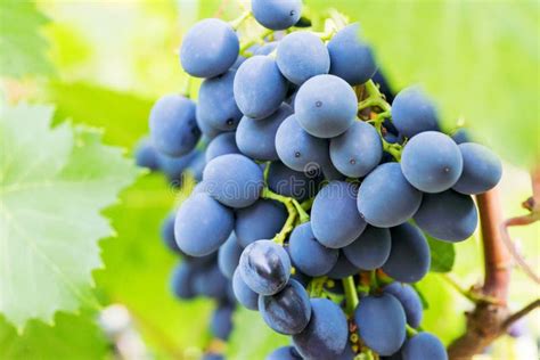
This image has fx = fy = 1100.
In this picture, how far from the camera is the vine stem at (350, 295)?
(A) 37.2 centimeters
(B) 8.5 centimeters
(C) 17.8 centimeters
A

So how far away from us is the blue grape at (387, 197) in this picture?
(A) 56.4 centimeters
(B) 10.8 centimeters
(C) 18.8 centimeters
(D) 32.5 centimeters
D

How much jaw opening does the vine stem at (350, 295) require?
0.4 centimeters

